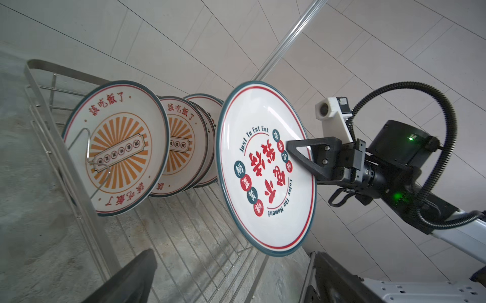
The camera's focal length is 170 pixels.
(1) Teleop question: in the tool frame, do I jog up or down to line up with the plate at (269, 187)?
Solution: down
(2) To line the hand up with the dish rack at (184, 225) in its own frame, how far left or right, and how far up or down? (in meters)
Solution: 0.102 meters left, 0.186 meters down
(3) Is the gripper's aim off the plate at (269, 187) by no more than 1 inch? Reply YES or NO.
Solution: NO
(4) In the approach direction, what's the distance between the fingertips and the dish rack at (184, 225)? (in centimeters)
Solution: ~20.3 centimeters
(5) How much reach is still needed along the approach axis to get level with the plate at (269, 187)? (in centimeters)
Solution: ~11.6 centimeters
